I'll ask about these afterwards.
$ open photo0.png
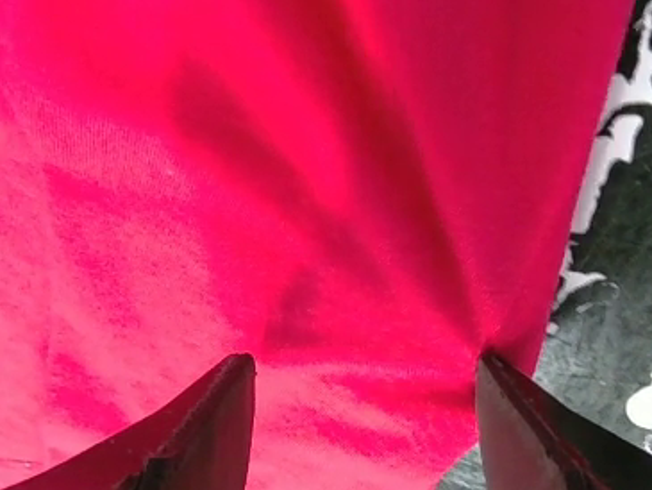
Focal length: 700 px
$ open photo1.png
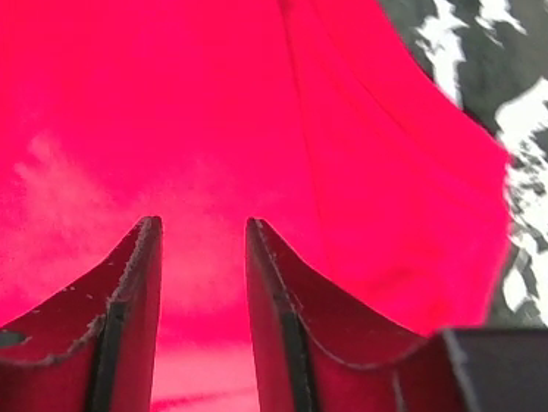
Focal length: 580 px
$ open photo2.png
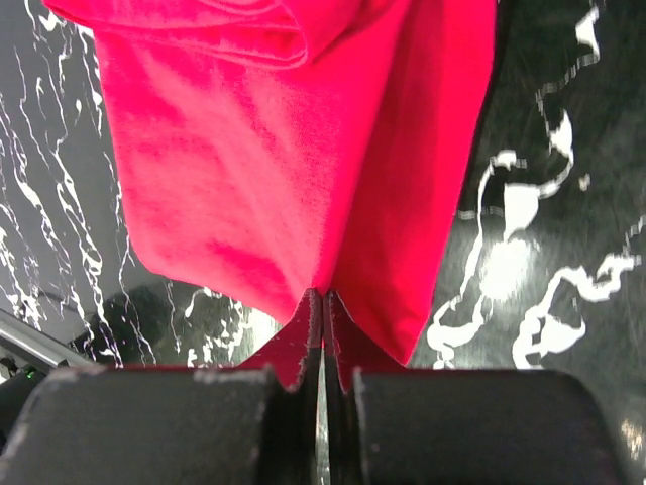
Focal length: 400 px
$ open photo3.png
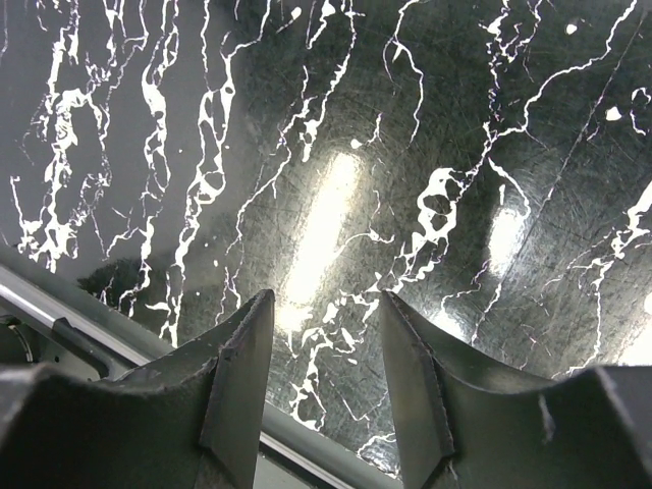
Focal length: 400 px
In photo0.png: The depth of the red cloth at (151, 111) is 0.129 m.
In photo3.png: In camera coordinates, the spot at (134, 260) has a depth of 0.318 m.
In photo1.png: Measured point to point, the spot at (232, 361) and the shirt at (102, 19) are 0.146 m apart.
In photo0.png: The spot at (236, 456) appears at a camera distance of 0.130 m.
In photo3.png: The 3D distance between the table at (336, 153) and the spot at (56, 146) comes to 0.245 m.
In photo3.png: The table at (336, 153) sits 0.251 m from the camera.
